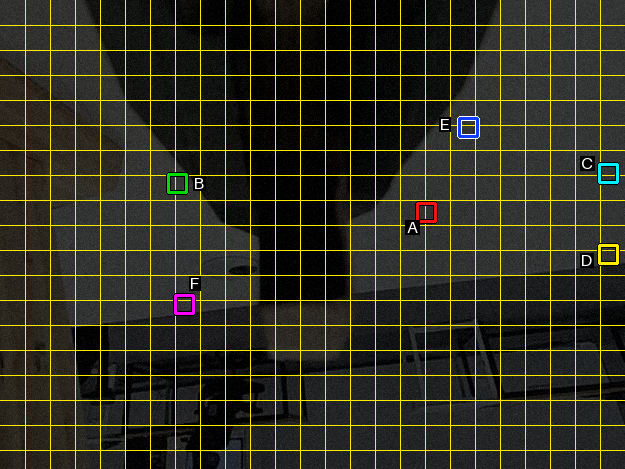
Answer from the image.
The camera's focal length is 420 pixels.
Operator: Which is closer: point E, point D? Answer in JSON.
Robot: {"answer": "point E"}
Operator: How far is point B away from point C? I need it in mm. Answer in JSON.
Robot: {"answer_mm": 296}
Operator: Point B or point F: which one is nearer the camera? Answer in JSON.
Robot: {"answer": "point B"}
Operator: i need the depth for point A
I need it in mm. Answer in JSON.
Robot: {"answer_mm": 328}
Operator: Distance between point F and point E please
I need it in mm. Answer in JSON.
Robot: {"answer_mm": 371}
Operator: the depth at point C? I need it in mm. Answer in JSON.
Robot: {"answer_mm": 294}
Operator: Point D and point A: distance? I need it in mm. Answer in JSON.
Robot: {"answer_mm": 238}
